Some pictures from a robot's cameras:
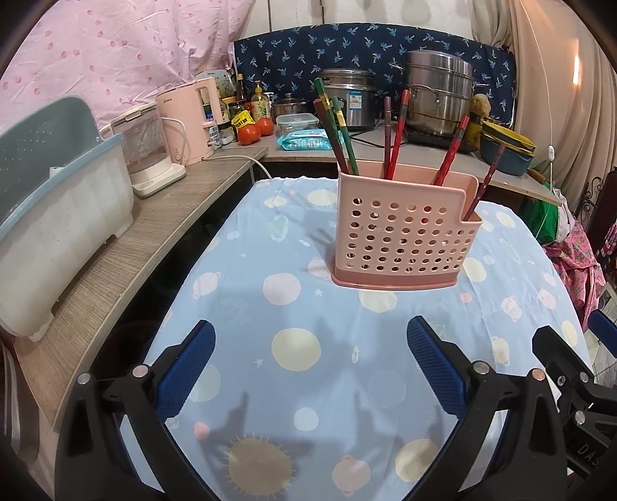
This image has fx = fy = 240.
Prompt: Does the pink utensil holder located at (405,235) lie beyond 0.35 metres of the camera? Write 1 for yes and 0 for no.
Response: 0

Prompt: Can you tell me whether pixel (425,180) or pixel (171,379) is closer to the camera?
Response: From the camera's viewpoint, the closer of pixel (425,180) and pixel (171,379) is pixel (171,379).

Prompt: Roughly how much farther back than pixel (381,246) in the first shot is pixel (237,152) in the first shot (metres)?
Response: Depth-wise, pixel (237,152) in the first shot exceeds pixel (381,246) in the first shot by 0.366 metres.

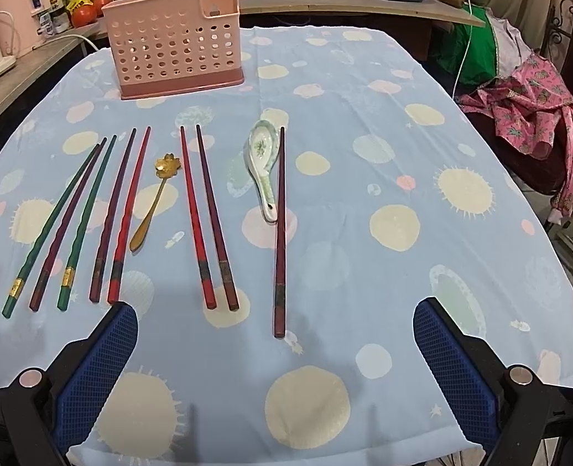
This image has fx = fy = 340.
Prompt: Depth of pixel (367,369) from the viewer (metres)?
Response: Pixel (367,369) lies at roughly 0.205 metres from the camera.

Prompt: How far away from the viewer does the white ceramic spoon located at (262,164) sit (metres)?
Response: The camera sees the white ceramic spoon located at (262,164) at a depth of 0.333 metres.

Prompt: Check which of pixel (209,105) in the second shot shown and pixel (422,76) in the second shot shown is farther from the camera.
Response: Of the pair pixel (209,105) in the second shot shown and pixel (422,76) in the second shot shown, the one farther out is pixel (422,76) in the second shot shown.

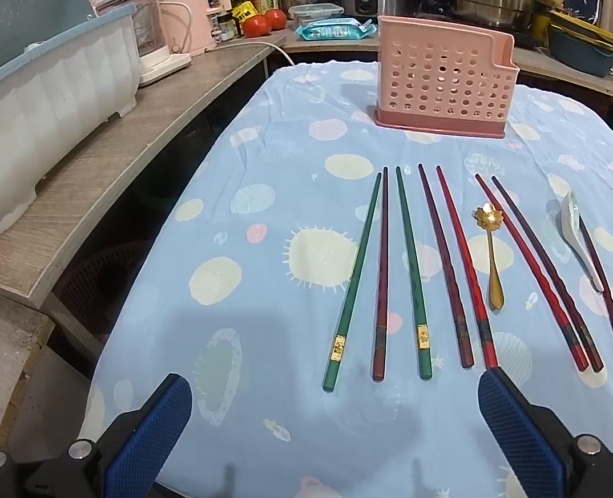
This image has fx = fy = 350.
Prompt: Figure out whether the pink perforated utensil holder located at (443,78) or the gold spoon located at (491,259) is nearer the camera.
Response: For the gold spoon located at (491,259) versus the pink perforated utensil holder located at (443,78), closer to the camera is the gold spoon.

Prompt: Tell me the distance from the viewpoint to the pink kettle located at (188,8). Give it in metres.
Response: Measured from the camera, the pink kettle located at (188,8) is 0.591 metres away.

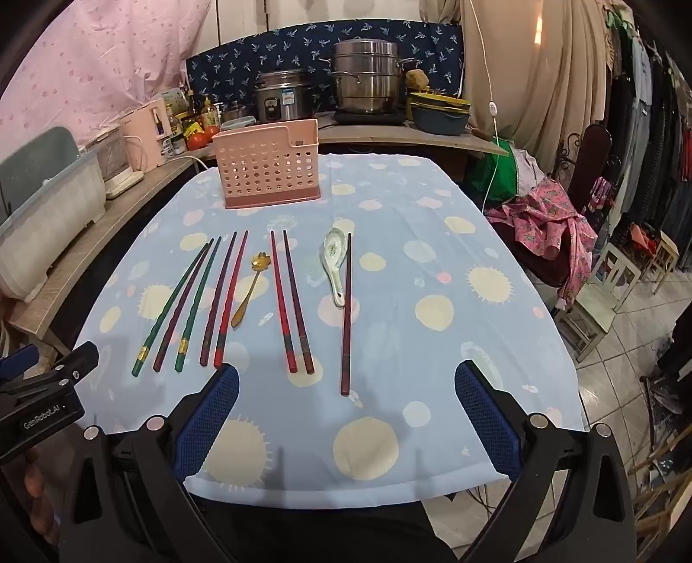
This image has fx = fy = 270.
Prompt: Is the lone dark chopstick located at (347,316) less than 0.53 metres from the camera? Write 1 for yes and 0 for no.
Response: 1

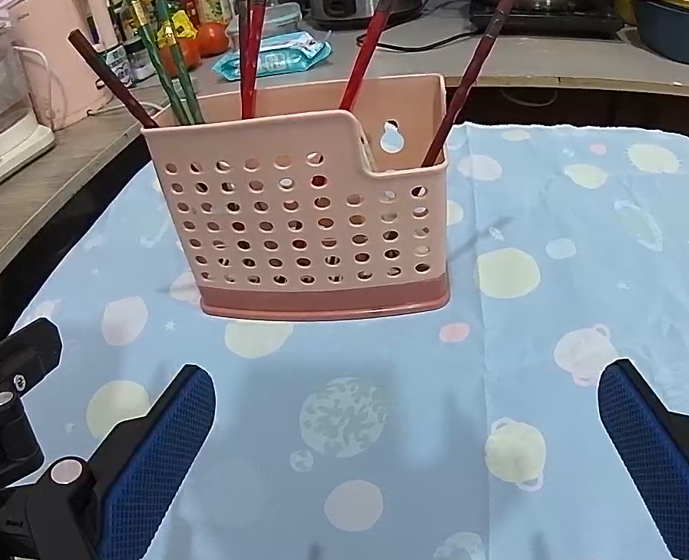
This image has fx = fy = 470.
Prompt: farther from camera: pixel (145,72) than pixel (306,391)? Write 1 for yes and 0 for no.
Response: 1

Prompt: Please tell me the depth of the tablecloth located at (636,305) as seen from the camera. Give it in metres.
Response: Relative to the camera, the tablecloth located at (636,305) sits at a depth of 0.284 metres.

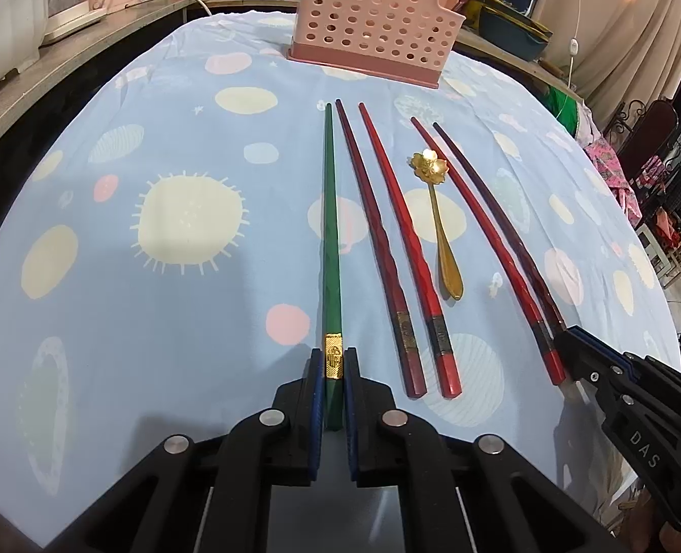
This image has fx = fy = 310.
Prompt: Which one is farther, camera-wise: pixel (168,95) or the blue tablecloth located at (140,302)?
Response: Of pixel (168,95) and the blue tablecloth located at (140,302), the camera is farther from pixel (168,95).

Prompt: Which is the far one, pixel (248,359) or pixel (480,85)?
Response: Between pixel (248,359) and pixel (480,85), the one lying at greater depth is pixel (480,85).

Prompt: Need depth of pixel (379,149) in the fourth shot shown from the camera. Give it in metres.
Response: Along the camera's viewing axis, pixel (379,149) in the fourth shot shown is 0.823 metres out.

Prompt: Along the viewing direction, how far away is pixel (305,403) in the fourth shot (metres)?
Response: The range from the camera to pixel (305,403) in the fourth shot is 0.216 metres.

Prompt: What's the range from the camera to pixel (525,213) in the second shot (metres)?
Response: Pixel (525,213) in the second shot appears at a camera distance of 0.289 metres.

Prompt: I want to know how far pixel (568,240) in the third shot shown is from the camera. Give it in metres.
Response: Pixel (568,240) in the third shot shown lies at roughly 0.276 metres from the camera.

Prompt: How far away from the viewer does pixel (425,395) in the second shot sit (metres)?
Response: The distance from the camera to pixel (425,395) in the second shot is 0.191 metres.

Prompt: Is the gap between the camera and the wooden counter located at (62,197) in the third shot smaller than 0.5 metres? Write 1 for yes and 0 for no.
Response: 1

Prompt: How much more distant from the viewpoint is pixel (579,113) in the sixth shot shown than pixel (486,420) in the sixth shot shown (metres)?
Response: The depth of pixel (579,113) in the sixth shot shown exceeds that of pixel (486,420) in the sixth shot shown by 0.614 metres.

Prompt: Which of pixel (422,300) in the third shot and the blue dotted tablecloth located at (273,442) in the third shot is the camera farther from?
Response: Seen from the camera, of pixel (422,300) in the third shot and the blue dotted tablecloth located at (273,442) in the third shot the further one is pixel (422,300) in the third shot.

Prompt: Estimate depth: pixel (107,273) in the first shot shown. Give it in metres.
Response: The range from the camera to pixel (107,273) in the first shot shown is 0.271 metres.

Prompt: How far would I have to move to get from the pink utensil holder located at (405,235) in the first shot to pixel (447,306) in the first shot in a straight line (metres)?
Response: Pixel (447,306) in the first shot lies at a distance from the pink utensil holder located at (405,235) in the first shot of about 0.118 metres.

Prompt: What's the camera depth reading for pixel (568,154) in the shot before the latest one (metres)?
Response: The photo places pixel (568,154) in the shot before the latest one at a depth of 0.441 metres.

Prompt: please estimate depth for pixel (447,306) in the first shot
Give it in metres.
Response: The estimated depth of pixel (447,306) in the first shot from the camera is 0.264 metres.

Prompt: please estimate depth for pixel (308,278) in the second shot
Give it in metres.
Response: The depth of pixel (308,278) in the second shot is 0.253 metres.

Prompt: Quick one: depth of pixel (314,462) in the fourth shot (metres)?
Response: Looking through the camera, pixel (314,462) in the fourth shot is about 0.180 metres away.

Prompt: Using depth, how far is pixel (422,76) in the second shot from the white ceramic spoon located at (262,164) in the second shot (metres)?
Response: Taking depth into account, pixel (422,76) in the second shot and the white ceramic spoon located at (262,164) in the second shot are 0.331 metres apart.

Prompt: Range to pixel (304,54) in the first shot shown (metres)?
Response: Measured from the camera, pixel (304,54) in the first shot shown is 0.860 metres away.

